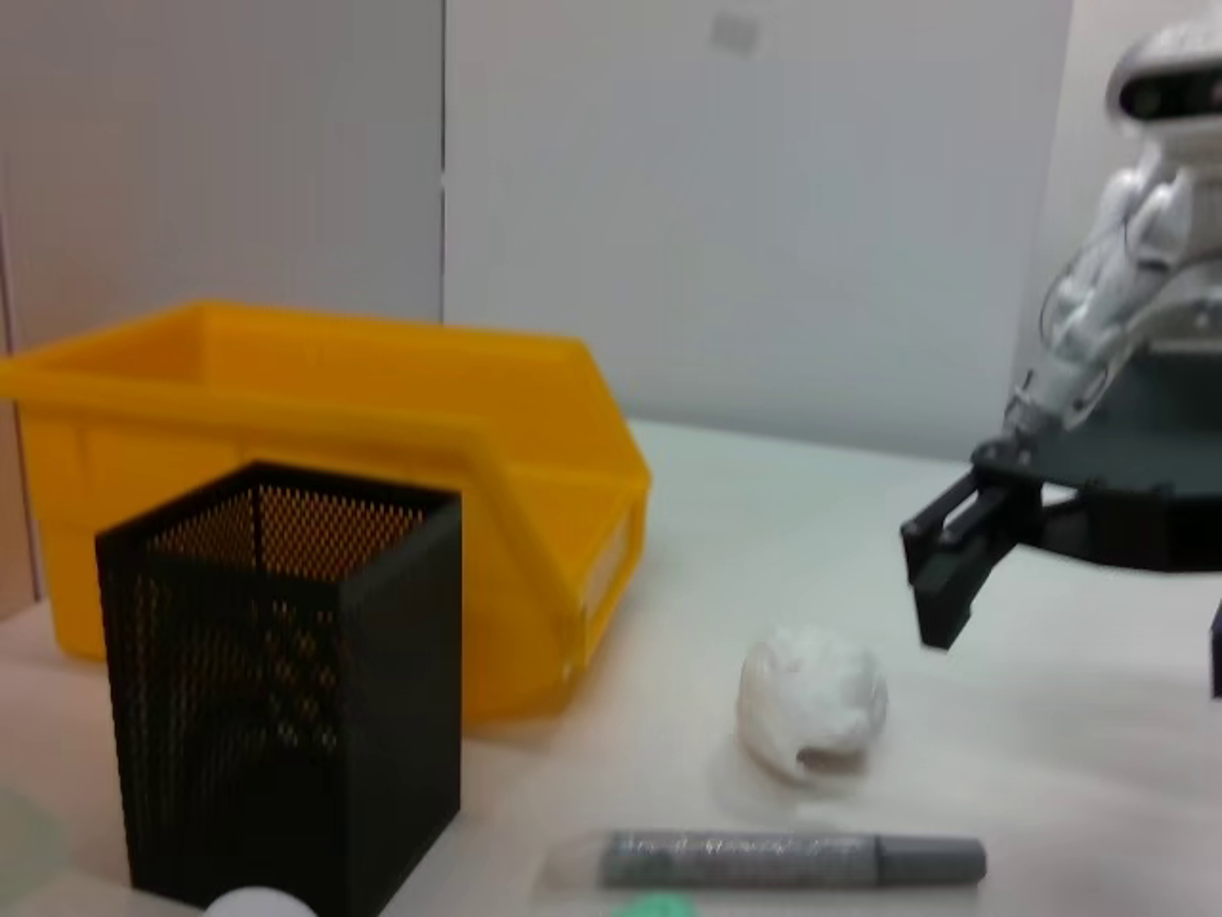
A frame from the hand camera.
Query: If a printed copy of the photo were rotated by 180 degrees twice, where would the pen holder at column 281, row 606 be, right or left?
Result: left
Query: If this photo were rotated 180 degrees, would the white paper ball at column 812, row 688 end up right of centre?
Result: no
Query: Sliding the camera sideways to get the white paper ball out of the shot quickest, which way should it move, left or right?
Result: left
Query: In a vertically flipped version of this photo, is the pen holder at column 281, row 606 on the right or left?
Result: left
